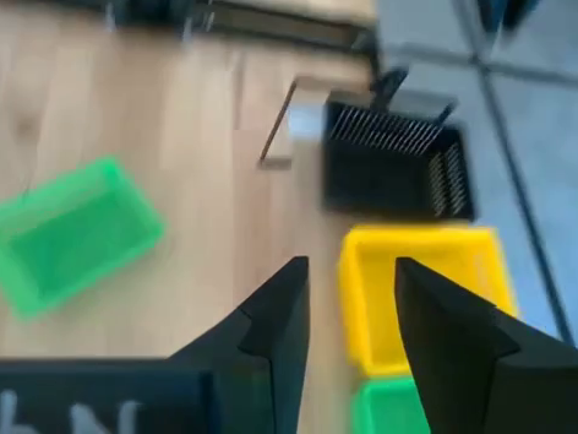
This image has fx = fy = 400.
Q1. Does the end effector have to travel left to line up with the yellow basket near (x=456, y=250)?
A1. No.

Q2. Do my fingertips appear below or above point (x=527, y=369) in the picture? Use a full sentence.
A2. In the picture, the fingertips are above point (x=527, y=369).

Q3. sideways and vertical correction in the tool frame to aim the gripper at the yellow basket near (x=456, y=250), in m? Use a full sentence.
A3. To center the yellow basket near (x=456, y=250) on the tool axis, the gripper moves 0.132 meters to the right and 0.119 meters down.

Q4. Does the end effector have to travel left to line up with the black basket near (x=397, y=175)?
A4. No.

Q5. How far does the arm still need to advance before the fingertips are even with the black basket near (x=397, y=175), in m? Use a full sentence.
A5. Counting only the direction the gripper points, the black basket near (x=397, y=175) is ahead of the jaw tips by 0.332 meters.

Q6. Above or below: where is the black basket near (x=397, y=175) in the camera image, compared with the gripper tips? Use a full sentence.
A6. In the camera image, the black basket near (x=397, y=175) is above the gripper tips.

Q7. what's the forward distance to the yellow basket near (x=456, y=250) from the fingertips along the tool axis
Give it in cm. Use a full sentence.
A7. In the pointing direction, the distance still to close between the jaws and the yellow basket near (x=456, y=250) is 25.7 centimeters.

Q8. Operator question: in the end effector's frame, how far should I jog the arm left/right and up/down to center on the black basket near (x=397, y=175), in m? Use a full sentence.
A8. To line the gripper up with the black basket near (x=397, y=175) in its own frame, it should move 0.084 meters to the right and 0.063 meters down.

